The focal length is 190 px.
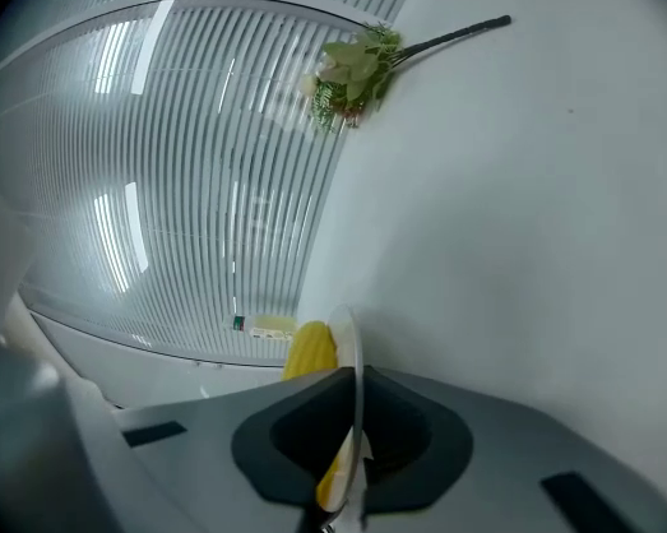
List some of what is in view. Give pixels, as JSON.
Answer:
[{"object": "green flower sprig", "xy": [359, 69]}]

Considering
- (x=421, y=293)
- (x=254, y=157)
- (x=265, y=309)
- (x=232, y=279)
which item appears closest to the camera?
(x=421, y=293)

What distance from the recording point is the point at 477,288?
69mm

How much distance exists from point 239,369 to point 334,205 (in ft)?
2.616

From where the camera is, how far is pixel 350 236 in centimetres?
23.4

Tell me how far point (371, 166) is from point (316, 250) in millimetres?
250

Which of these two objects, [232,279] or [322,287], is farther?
[232,279]

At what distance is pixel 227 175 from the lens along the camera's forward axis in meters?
0.380

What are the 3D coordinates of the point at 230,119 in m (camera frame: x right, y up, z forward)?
(-0.215, 0.297, 0.320)

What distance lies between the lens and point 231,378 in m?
0.775

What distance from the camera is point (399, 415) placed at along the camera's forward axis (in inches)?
2.63

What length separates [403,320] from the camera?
11.4 centimetres

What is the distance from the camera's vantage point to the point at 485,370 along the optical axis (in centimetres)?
5.7

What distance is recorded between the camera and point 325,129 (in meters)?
0.280

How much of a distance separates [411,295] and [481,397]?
0.223 ft

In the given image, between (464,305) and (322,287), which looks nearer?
(464,305)

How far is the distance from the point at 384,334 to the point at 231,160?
17.44 inches

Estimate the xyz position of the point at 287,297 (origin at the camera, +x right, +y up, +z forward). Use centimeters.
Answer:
(-14.2, -9.5, 58.7)
